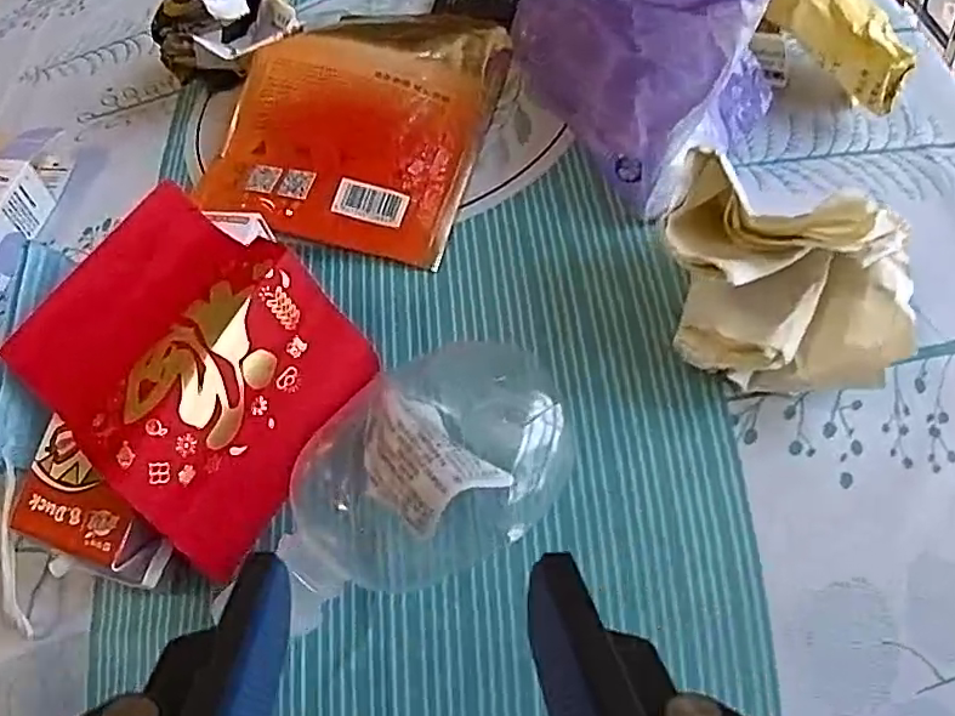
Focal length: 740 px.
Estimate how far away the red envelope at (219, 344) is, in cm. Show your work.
Real span ≈ 9.0 cm
Endpoints: (100, 480), (297, 257)
Span in the image = sqrt((297 - 100)^2 + (480 - 257)^2) = 298 px
Distance = focal length * real span / span in the image = 740 * 9.0 / 298 = 22.3 cm
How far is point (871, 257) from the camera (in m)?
0.183
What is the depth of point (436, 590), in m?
0.226
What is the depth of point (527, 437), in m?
0.222
